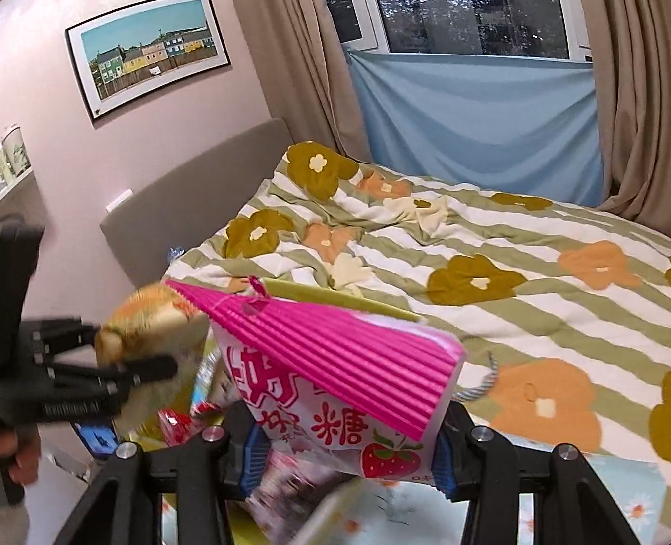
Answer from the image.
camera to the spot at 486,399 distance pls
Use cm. 48.4 centimeters from the camera.
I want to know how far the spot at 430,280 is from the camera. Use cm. It's roughly 79.9 centimeters from the lens.
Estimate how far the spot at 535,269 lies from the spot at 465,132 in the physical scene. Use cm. 85.0 centimeters
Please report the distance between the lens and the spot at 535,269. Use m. Its depth is about 0.721 meters.
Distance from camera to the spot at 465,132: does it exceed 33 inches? Yep.
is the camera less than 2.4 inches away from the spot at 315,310 Nope.
